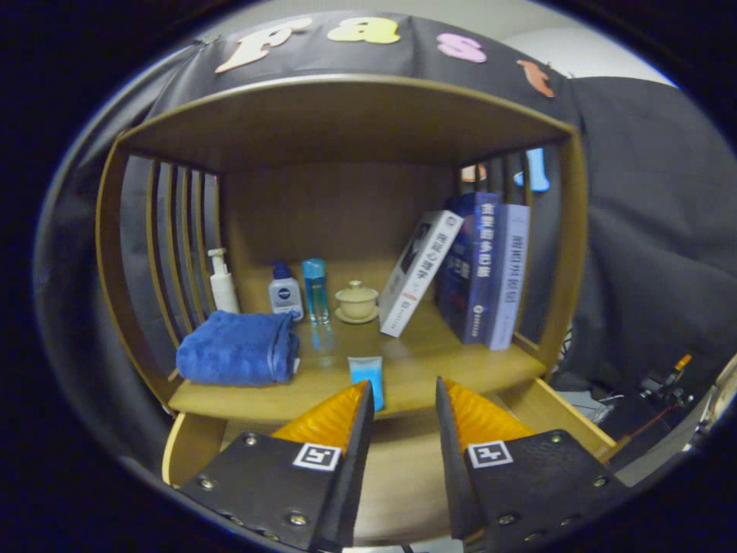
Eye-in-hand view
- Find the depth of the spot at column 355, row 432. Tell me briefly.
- 8.4 cm or so.
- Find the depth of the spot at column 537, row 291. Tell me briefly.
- 75.4 cm or so.
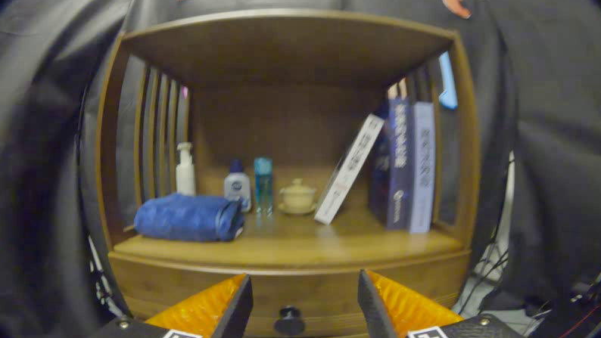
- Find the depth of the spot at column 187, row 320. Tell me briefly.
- 8.0 cm or so.
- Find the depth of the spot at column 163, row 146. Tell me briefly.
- 46.5 cm or so.
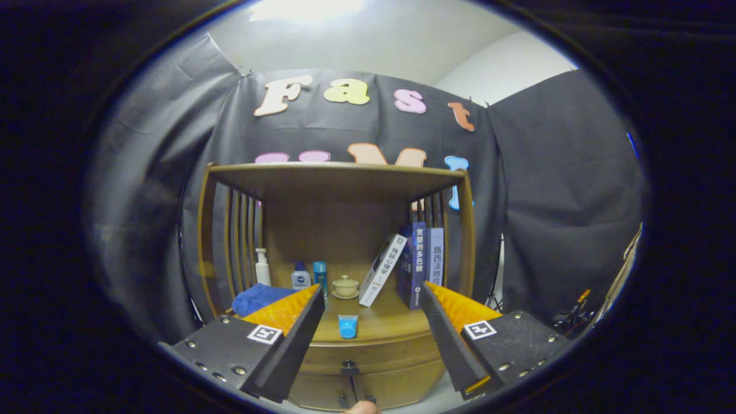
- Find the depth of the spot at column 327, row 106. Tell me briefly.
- 77.1 cm or so.
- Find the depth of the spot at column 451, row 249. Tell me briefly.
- 78.7 cm or so.
